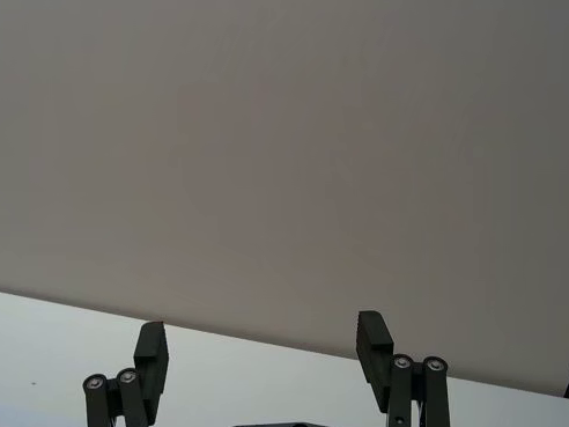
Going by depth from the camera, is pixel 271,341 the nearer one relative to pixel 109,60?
nope
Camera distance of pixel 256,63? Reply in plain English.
I'd estimate 36.5 cm.
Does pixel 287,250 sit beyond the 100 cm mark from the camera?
nope
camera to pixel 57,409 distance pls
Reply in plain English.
Its depth is about 35.4 cm.
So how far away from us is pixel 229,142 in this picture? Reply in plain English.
I'd estimate 39.3 cm.
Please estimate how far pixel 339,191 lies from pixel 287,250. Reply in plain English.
About 7.6 cm apart.
